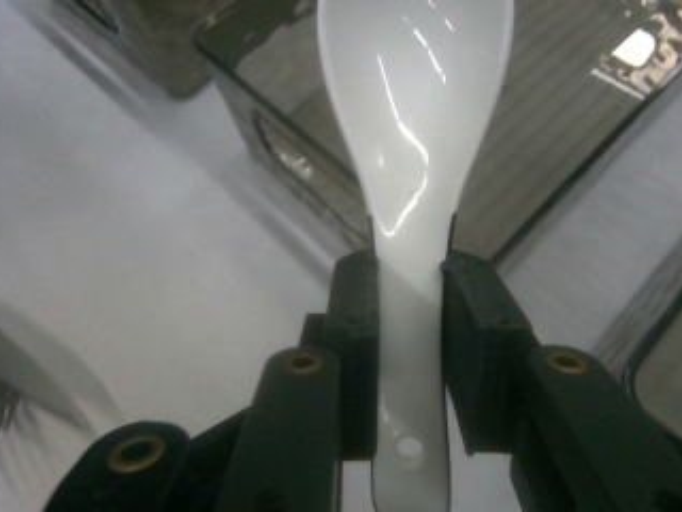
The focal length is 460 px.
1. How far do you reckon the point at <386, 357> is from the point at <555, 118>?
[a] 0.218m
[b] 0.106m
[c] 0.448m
a
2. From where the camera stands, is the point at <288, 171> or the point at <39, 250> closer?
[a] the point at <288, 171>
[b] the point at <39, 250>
a
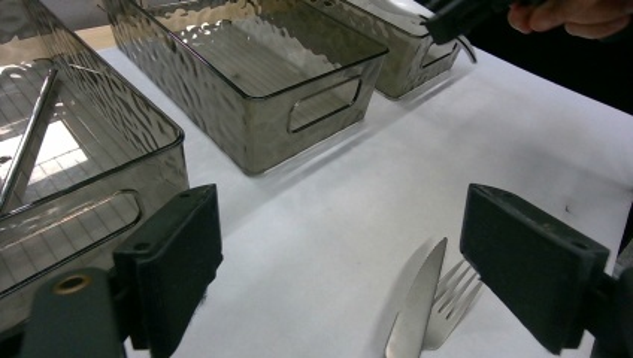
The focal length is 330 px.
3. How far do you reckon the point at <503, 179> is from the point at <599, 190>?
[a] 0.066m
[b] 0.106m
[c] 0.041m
b
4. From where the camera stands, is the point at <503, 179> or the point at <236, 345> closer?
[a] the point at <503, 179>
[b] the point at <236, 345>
b
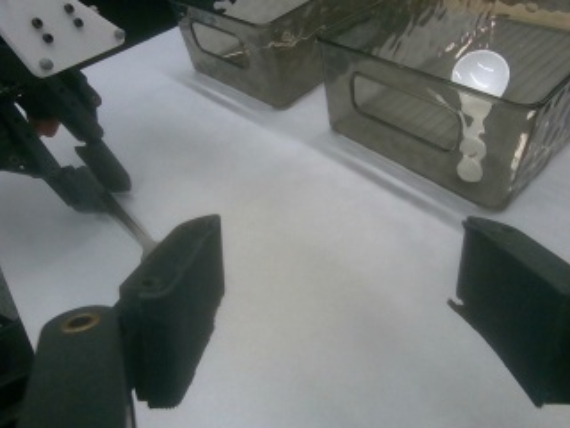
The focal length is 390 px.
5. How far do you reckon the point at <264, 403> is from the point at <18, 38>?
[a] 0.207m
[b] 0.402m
a
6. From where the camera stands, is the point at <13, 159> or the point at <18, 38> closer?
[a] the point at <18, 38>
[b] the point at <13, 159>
a
